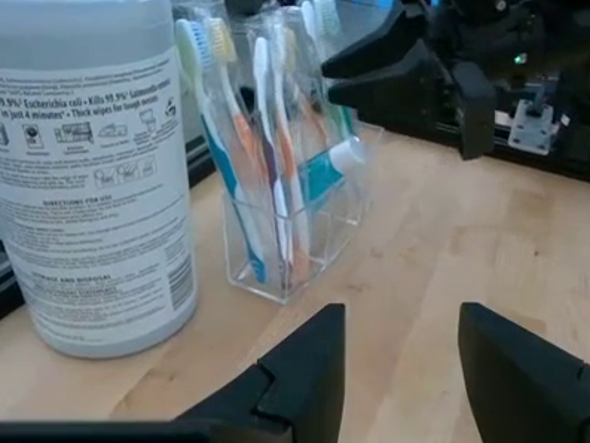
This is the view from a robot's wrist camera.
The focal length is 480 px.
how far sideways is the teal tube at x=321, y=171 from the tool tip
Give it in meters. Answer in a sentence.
The off-center distance of the teal tube at x=321, y=171 from the gripper centerline is 0.037 meters left.

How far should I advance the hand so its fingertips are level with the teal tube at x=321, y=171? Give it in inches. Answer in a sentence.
The along-axis distance from the fingertips to the teal tube at x=321, y=171 works out to 10.1 inches.

